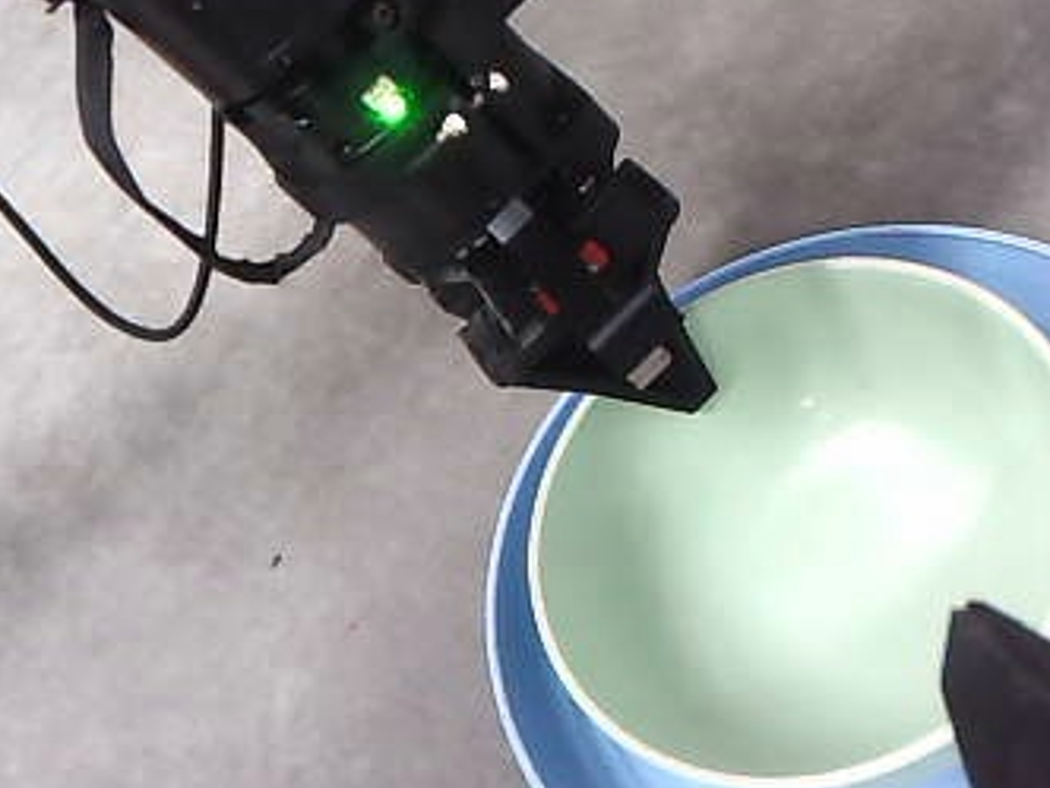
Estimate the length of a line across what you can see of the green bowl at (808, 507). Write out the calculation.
Physical span ≈ 13.6 cm
Edges: (608, 732), (1022, 318)
Apparent span = √((1022 − 608)² + (732 − 318)²) = 585 px
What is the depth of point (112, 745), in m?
0.466
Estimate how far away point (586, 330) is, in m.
0.344
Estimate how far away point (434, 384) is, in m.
0.486
